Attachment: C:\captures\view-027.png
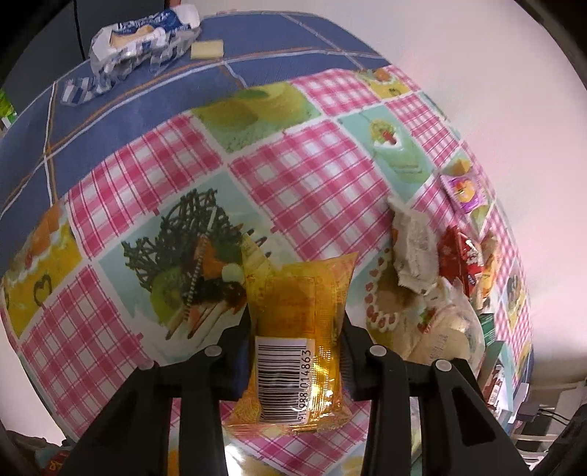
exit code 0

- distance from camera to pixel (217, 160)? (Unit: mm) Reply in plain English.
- Judging by eye, pixel (217, 160) is 153mm from the camera.
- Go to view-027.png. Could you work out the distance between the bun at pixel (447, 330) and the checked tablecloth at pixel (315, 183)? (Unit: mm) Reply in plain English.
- The real-world distance between the bun at pixel (447, 330) and the checked tablecloth at pixel (315, 183) is approximately 145mm.
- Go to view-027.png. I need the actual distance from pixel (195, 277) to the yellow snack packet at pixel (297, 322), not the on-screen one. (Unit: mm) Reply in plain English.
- The direct distance between pixel (195, 277) and the yellow snack packet at pixel (297, 322) works out to 75mm.
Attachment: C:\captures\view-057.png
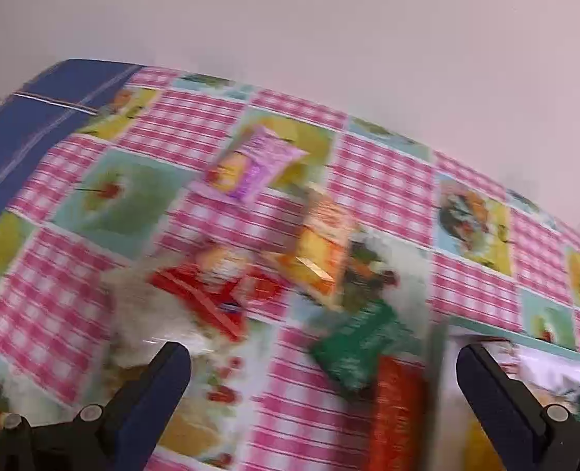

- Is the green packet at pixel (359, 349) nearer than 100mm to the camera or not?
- No.
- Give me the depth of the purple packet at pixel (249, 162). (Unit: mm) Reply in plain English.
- Seen from the camera, the purple packet at pixel (249, 162) lies at a depth of 282mm.
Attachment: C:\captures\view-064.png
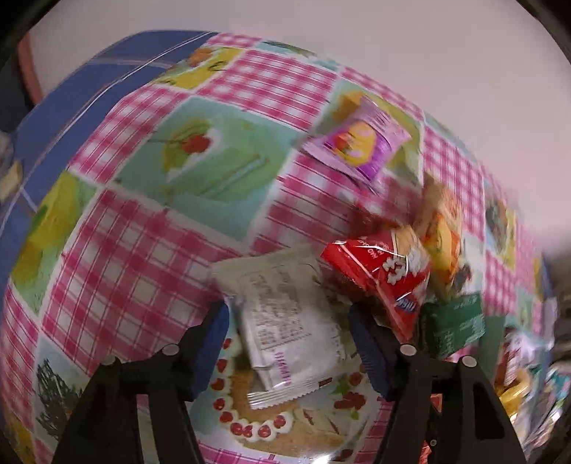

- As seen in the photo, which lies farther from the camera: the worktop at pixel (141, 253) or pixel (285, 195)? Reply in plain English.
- Comparing the worktop at pixel (141, 253) with pixel (285, 195), the object at greater depth is pixel (285, 195).
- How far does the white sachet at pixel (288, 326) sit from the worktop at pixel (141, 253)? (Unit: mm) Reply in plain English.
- Measured point to point, the worktop at pixel (141, 253) and the white sachet at pixel (288, 326) are 99mm apart.
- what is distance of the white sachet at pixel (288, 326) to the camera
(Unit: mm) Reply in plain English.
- The camera's distance to the white sachet at pixel (288, 326) comes out to 108mm.
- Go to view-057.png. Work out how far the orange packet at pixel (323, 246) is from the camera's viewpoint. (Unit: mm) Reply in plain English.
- Looking through the camera, the orange packet at pixel (323, 246) is about 238mm away.
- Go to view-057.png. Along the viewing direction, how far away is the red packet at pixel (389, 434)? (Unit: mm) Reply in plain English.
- The z-distance from the camera to the red packet at pixel (389, 434) is 170mm.
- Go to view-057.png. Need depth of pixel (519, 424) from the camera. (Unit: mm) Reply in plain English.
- Judging by eye, pixel (519, 424) is 55mm from the camera.
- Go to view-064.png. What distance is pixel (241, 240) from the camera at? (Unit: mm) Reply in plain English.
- Seen from the camera, pixel (241, 240) lies at a depth of 138mm.
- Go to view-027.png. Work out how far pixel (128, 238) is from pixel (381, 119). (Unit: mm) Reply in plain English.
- In the real scene, pixel (128, 238) and pixel (381, 119) are separated by 289mm, point to point.
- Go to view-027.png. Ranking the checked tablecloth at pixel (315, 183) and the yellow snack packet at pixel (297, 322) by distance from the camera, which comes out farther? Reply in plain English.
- As for the checked tablecloth at pixel (315, 183) and the yellow snack packet at pixel (297, 322), the farther away is the checked tablecloth.
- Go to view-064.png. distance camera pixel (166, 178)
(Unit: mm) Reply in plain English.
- The distance from the camera to pixel (166, 178) is 142mm.
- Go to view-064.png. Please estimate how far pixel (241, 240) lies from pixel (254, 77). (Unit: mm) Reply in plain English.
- Pixel (241, 240) and pixel (254, 77) sit about 190mm from each other.
